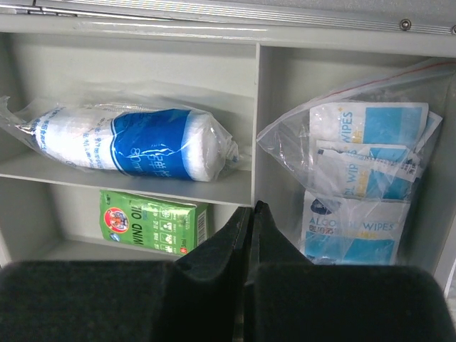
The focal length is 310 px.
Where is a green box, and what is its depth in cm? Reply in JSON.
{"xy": [149, 222], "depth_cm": 16.1}
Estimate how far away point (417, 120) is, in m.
0.144
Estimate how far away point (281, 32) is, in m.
0.121
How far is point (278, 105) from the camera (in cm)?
15.5
